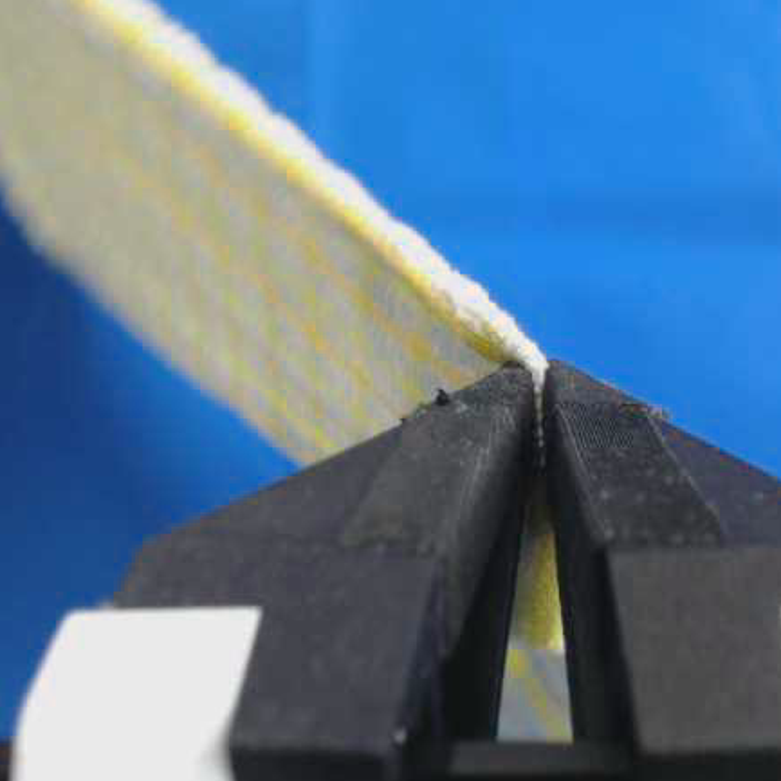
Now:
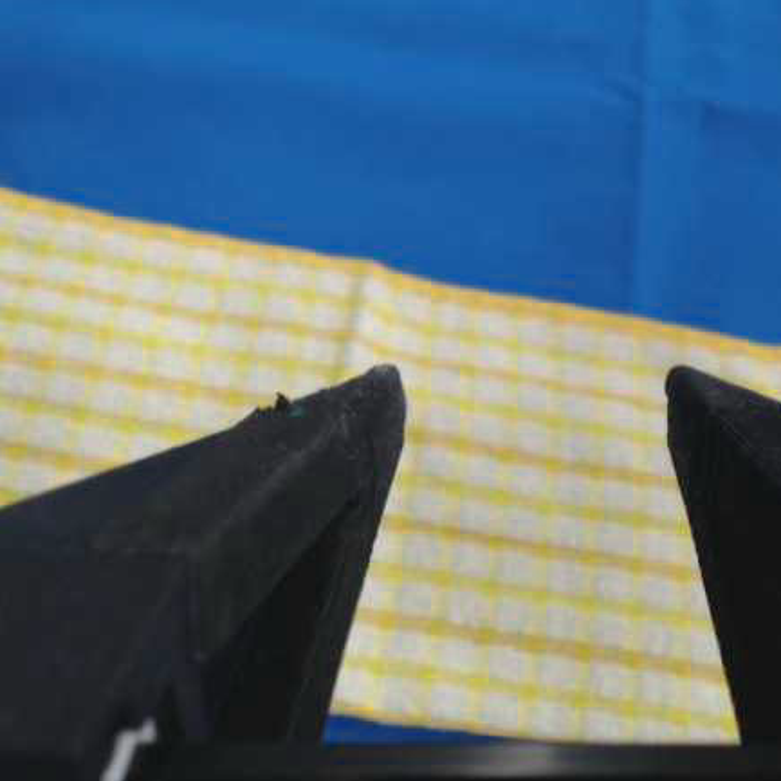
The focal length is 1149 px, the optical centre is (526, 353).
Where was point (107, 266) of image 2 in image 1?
out of view
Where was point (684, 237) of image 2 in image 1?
[365, 33]
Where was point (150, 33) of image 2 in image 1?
out of view
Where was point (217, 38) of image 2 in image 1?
out of view
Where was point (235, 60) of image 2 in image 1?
out of view
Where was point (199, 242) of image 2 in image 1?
out of view
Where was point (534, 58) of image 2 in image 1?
out of view
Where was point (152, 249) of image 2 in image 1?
out of view
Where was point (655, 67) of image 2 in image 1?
out of view
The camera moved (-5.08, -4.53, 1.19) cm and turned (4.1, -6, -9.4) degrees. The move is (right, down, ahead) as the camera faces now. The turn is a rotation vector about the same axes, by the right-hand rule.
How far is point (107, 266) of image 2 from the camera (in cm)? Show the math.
Match in image 1: out of view, so can't triangulate
Depth: about 34.8 cm
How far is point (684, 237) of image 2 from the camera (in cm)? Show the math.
Match in image 1: (365, 33)
Lens distortion: small
Without the rotation = (365, 33) rotated by (-4.1, 6, 9.4) degrees = (534, 110)
Disparity in x = 534 - 684 = -150 px
Pixels from centre = 534 - 526 = 8 px
Depth = (focal length * move right - pixels from centre * move ahead) / disparity = (1149 * (-5.08) - 8 * 1.19) / (-150) = (-5836.92 - 9.52) / (-150) = -5846.44 / (-150) = 39.0 cm
